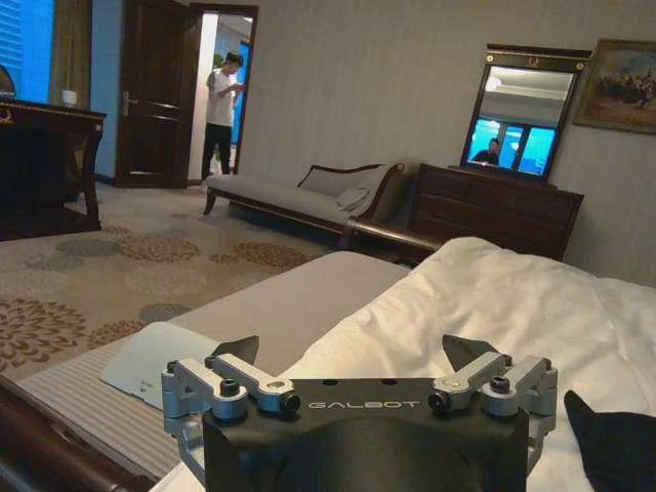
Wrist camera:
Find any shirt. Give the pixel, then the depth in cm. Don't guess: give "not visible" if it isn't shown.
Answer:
x=615, y=446, 49 cm
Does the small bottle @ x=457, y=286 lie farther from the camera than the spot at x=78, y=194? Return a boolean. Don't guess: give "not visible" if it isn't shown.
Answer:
not visible
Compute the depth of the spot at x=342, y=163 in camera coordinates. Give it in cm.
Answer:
~398 cm
